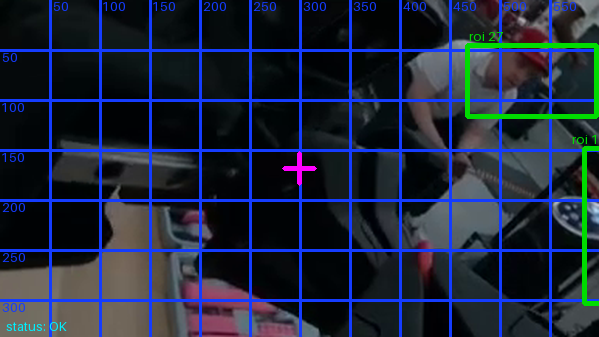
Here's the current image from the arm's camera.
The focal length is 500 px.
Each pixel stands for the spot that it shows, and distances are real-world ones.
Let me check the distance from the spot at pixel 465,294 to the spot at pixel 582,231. About 89.7cm.
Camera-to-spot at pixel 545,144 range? Somewhere near 500.2cm.
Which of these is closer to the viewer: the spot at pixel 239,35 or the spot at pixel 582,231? Looks like the spot at pixel 239,35.
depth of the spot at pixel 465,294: Depth: 7.6cm.
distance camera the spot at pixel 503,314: 6.9cm.
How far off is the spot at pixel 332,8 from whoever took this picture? Close to 16.2cm.
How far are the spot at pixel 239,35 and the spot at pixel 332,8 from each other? Straight line: 3.2cm.
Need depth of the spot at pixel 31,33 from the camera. The depth is 10.9cm.
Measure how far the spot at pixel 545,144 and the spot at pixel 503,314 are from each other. roughly 556.8cm
